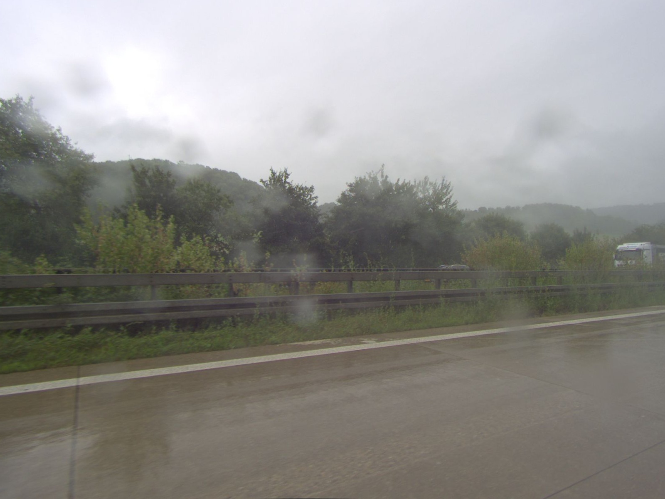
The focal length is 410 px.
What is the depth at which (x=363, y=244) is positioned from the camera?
4026 centimetres

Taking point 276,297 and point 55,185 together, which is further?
point 55,185

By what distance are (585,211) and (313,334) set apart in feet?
80.0

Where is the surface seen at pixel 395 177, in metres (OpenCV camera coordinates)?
(6.25, -6.86, 41.27)

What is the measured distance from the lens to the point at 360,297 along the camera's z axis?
850cm

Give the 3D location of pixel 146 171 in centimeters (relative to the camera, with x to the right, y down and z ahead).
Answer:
(-1304, -522, 2801)

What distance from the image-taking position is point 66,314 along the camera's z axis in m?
5.66

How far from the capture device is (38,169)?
25312 millimetres

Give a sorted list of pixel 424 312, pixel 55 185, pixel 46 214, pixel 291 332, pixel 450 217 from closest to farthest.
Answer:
pixel 291 332 → pixel 424 312 → pixel 55 185 → pixel 46 214 → pixel 450 217

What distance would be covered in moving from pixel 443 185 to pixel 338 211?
1510 cm

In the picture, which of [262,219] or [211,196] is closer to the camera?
[211,196]

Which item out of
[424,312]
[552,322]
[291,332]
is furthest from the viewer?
[552,322]

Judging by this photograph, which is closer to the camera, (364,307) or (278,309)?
(278,309)

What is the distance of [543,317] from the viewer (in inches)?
424

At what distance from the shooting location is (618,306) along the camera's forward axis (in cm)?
1327

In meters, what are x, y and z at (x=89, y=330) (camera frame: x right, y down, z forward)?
(-3.58, 1.15, 5.83)

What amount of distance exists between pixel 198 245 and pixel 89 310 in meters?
2.07

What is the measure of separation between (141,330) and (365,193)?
33677 millimetres

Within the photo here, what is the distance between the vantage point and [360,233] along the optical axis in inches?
1553

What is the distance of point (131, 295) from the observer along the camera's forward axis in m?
6.29

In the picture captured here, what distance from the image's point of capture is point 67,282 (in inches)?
230

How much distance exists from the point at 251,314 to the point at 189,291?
117cm

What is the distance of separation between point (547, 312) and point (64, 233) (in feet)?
90.9
